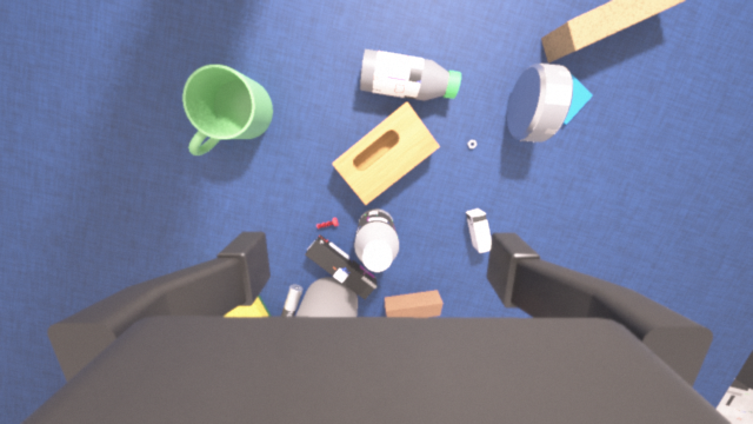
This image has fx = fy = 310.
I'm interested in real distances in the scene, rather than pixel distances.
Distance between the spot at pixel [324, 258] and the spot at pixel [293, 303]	3.4 in
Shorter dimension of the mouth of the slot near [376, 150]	0.8 in
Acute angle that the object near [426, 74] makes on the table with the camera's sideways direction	9°
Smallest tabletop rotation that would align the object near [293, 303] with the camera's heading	23°
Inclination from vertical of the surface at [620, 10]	90°
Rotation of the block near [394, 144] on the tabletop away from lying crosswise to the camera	38°
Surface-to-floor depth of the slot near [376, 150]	1.0 in
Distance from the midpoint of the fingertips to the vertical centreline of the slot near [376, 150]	1.4 in
